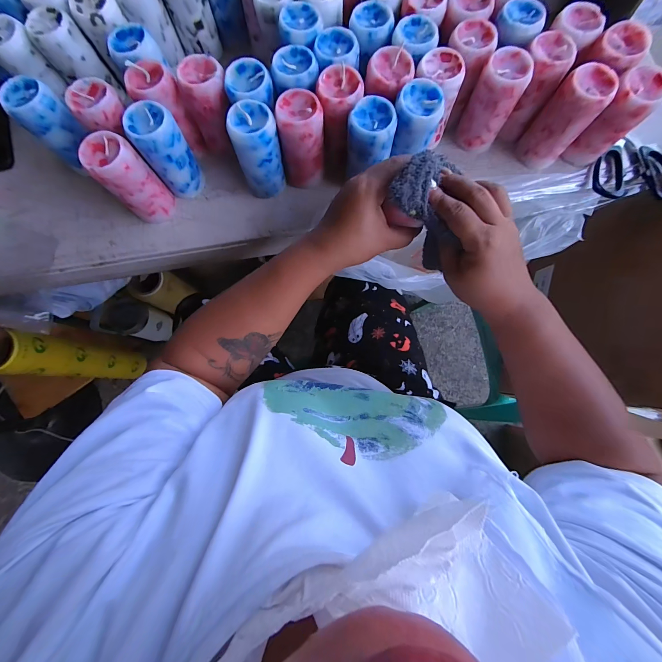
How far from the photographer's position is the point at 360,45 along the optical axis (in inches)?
13.42

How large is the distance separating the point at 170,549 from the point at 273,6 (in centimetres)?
52.2

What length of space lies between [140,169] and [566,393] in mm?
482

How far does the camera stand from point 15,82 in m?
0.327

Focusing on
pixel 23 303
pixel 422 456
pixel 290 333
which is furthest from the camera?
pixel 290 333

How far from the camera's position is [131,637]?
0.133 m

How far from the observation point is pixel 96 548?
15.5cm

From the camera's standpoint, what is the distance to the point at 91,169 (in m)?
0.302

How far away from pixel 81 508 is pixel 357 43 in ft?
1.556

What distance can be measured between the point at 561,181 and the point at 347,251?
33.5 cm

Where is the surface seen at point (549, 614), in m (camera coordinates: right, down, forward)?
(0.095, 0.124, 0.133)

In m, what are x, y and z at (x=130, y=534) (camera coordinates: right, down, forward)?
(-0.108, 0.109, 0.163)

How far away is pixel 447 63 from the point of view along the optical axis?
0.329 meters

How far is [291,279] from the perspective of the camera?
30.3cm

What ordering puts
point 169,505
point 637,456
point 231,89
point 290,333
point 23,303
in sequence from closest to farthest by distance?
point 169,505 < point 637,456 < point 231,89 < point 23,303 < point 290,333

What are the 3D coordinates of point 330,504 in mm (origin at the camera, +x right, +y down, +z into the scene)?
(-1, 105, 185)

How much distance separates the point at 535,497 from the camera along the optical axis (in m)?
0.213

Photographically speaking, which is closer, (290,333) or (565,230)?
(565,230)

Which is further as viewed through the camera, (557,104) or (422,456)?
(557,104)

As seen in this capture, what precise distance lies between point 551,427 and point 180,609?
319 mm

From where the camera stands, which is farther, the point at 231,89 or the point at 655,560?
the point at 231,89

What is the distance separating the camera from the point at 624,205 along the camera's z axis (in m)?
0.458

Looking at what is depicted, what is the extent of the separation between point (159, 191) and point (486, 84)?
389 millimetres
